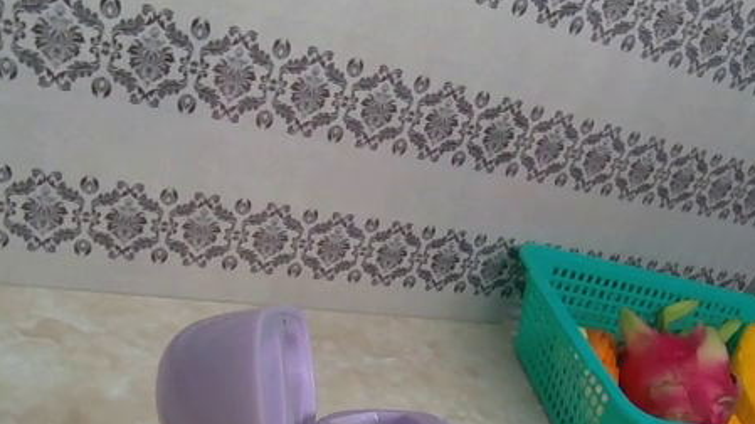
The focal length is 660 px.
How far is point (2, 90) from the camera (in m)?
0.447
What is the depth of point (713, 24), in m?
0.595
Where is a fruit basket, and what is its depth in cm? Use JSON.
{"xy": [579, 401], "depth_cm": 54.8}
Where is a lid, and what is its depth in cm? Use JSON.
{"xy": [236, 386], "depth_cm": 8.0}
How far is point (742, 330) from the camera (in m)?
0.711
